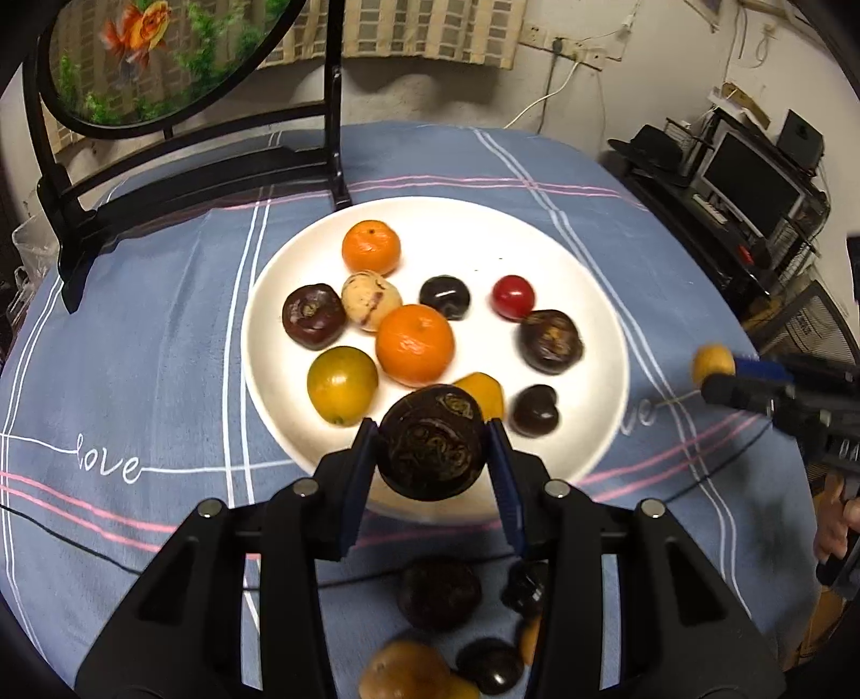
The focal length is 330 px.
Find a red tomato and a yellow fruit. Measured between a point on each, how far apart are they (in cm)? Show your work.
Red tomato: pixel (511, 297), depth ≈ 22.3 cm
Yellow fruit: pixel (342, 377), depth ≈ 15.8 cm
Offset across the image ≈ 11.1 cm
Depth offset = 22.3 − 15.8 = 6.5 cm
Straight-line distance = √(offset across the image² + depth offset²) = √(11.1² + 6.5²) = 12.9 cm
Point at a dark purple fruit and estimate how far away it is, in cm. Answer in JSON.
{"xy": [440, 591], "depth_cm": 12.0}
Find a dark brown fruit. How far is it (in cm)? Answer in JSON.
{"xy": [315, 316], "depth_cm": 19.5}
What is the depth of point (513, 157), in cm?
39.1
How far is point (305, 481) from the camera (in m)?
0.078
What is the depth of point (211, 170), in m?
0.252
